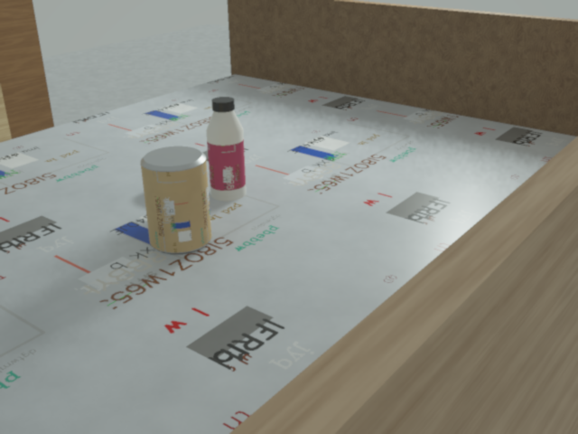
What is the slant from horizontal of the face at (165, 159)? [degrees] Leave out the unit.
0
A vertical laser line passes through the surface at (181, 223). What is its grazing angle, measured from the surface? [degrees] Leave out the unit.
0
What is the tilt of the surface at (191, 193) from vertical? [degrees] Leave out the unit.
0
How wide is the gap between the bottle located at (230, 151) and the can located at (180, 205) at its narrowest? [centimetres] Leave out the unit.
9
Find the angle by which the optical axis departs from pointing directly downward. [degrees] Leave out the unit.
64
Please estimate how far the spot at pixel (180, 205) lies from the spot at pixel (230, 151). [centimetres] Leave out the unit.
16
